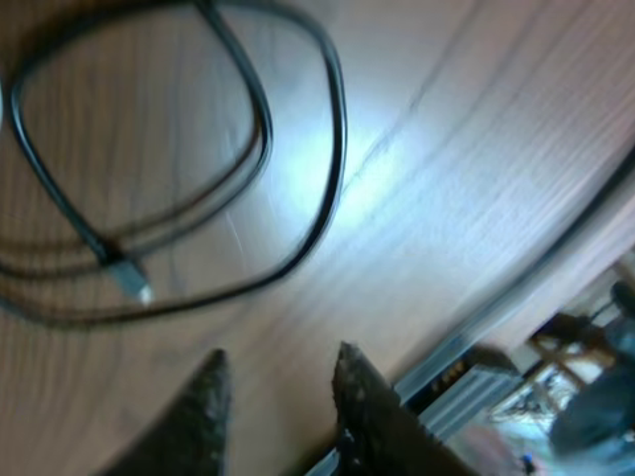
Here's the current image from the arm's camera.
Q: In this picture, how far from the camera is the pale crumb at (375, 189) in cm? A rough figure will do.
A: I can't answer that: there isn't a pale crumb in the photo.
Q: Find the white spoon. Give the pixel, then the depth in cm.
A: I don't see the white spoon anywhere in the frame.
